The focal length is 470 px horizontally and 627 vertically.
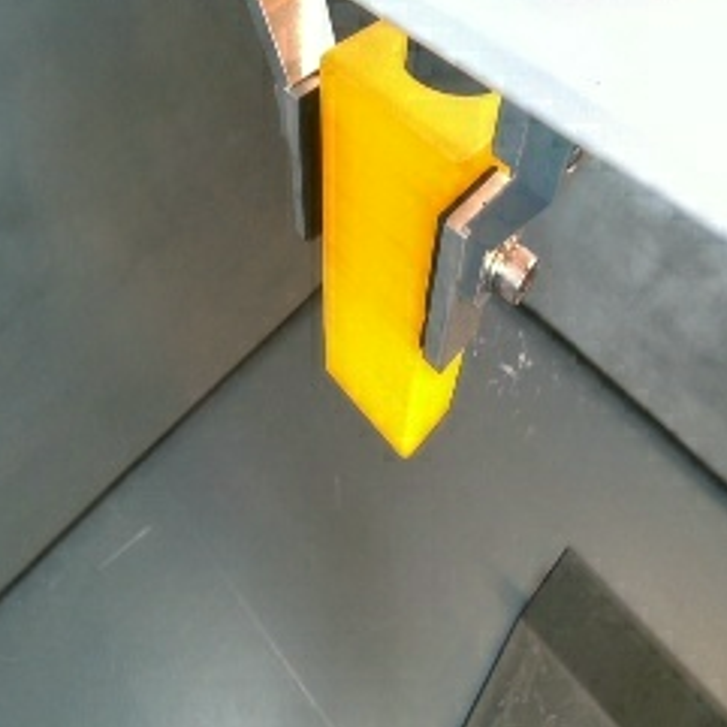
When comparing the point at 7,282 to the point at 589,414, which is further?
the point at 589,414

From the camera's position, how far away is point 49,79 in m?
0.237

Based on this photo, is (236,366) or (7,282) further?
(236,366)

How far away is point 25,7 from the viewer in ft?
0.751

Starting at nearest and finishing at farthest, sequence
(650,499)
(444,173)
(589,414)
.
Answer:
(444,173), (650,499), (589,414)

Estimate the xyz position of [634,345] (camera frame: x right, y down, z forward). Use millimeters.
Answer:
(187, -9, 328)

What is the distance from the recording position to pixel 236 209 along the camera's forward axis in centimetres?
30.4

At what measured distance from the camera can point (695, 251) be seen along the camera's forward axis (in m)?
0.314

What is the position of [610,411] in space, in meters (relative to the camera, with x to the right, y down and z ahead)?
(0.174, 0.025, 0.335)

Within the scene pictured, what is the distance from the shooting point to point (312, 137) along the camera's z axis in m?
0.138

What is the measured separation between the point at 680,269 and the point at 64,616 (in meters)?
0.405

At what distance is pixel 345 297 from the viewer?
16.8cm

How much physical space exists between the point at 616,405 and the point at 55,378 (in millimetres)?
358

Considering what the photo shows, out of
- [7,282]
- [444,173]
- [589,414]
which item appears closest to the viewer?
[444,173]

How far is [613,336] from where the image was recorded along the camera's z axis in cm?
33.3

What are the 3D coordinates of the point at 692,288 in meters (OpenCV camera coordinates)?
(0.216, -0.037, 0.314)

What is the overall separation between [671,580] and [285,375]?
0.259 meters

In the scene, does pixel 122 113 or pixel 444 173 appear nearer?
pixel 444 173

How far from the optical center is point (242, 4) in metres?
0.296

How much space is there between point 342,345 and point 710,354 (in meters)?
0.266

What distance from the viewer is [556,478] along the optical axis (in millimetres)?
309

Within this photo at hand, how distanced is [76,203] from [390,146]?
208mm

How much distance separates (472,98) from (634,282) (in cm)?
26.6
